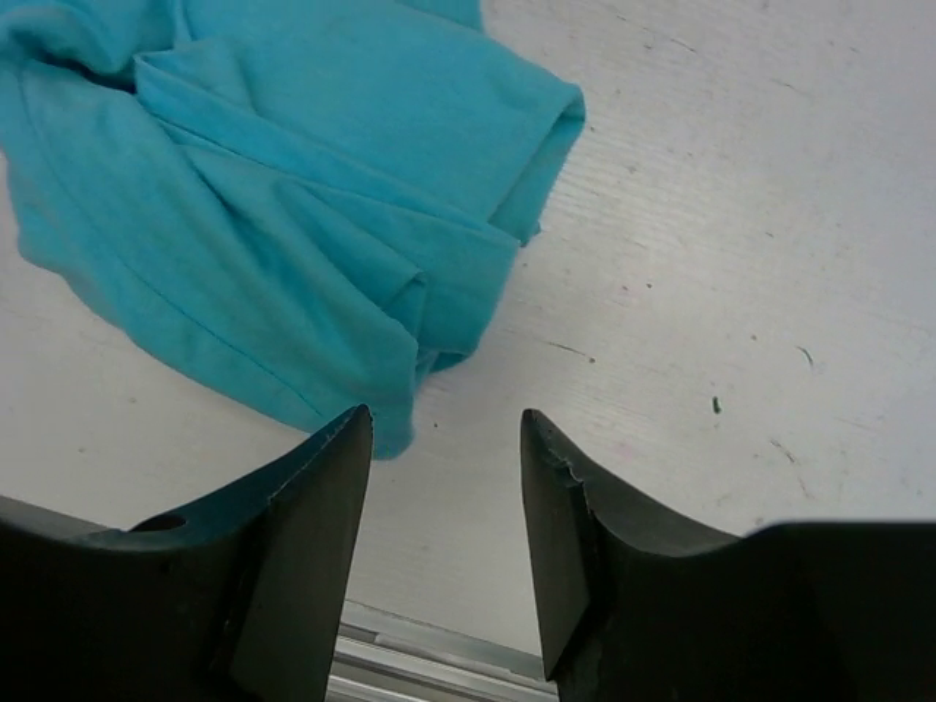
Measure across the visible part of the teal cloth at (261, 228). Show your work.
Physical size ≈ 17.2 cm
Opposite edges: (21, 228), (536, 228)
Size in the image = 536 - 21 = 515 px
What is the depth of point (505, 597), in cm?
28.5
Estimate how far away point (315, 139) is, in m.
0.18
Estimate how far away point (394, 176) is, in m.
0.18
